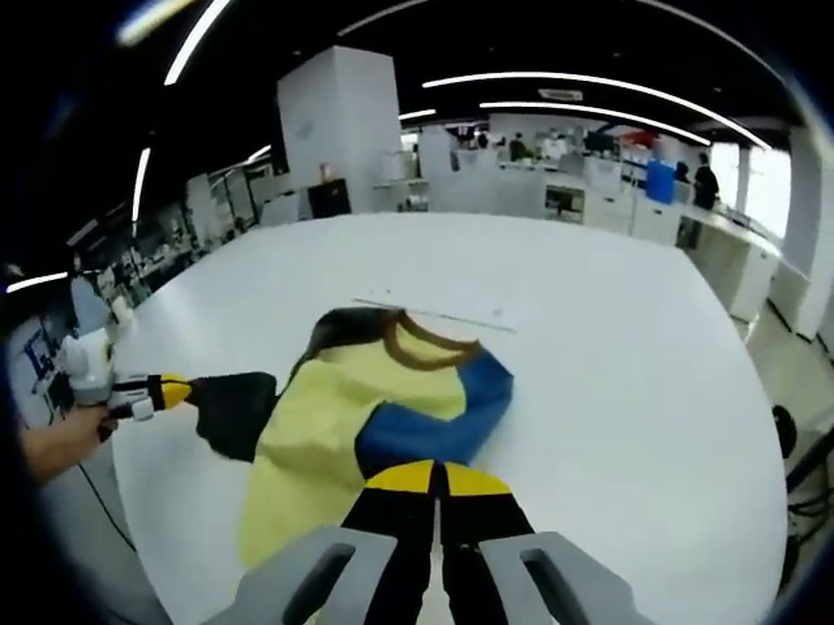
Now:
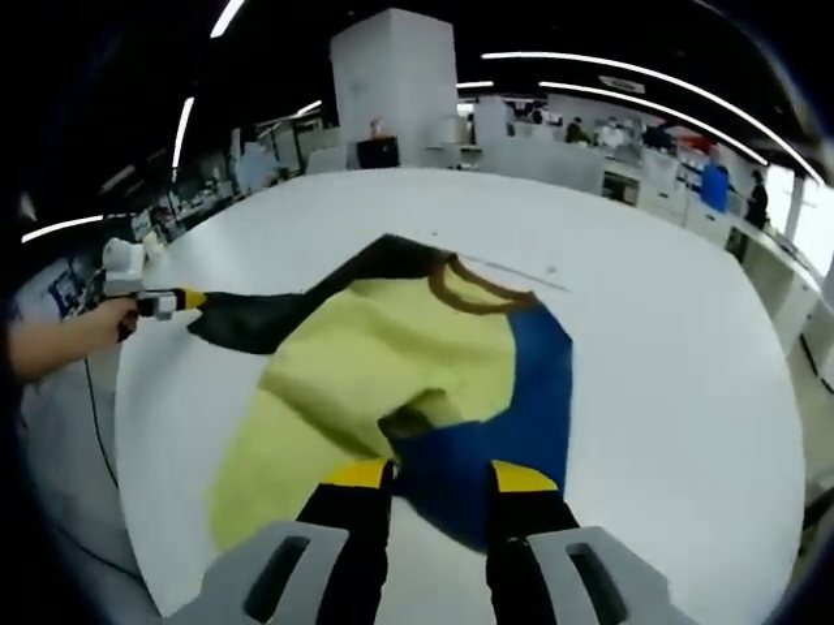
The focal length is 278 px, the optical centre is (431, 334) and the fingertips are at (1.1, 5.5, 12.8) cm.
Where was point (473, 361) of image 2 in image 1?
[430, 410]
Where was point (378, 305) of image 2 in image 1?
[343, 370]
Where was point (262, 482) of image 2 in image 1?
[279, 537]
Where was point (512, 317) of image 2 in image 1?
[461, 368]
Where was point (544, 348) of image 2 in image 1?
[491, 391]
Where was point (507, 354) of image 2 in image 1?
[458, 402]
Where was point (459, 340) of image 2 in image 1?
[416, 394]
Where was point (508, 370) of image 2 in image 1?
[460, 414]
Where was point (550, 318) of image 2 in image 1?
[494, 363]
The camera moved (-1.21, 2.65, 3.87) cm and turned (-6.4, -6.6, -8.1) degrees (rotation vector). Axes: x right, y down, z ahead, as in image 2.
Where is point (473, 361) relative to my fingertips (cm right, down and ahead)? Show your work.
Match in image 1: (430, 410)
Lens distortion: too large to triangulate
Estimated depth ~ 21.8 cm
Right of the camera = (x - centre x) * depth / focal length = (473 - 431) * 21.8 / 278 = 3.3 cm
Down from the camera = (y - centre y) * depth / focal length = (361 - 334) * 21.8 / 278 = 2.1 cm
From the fingertips = (right, down, depth) - fingertips = (3.3, 2.1, 21.8) - (1.1, 5.5, 12.8) = (2.2, -3.4, 9.0) cm
Would the fingertips close on that exact spot? no
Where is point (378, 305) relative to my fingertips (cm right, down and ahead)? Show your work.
Match in image 1: (343, 370)
Lens distortion: too large to triangulate
Estimated depth ~ 26.2 cm
Right of the camera = (x - centre x) * depth / focal length = (378 - 431) * 26.2 / 278 = -5.0 cm
Down from the camera = (y - centre y) * depth / focal length = (305 - 334) * 26.2 / 278 = -2.7 cm
From the fingertips = (right, down, depth) - fingertips = (-5.0, -2.7, 26.2) - (1.1, 5.5, 12.8) = (-6.1, -8.2, 13.4) cm
Would the fingertips close on that exact spot? no
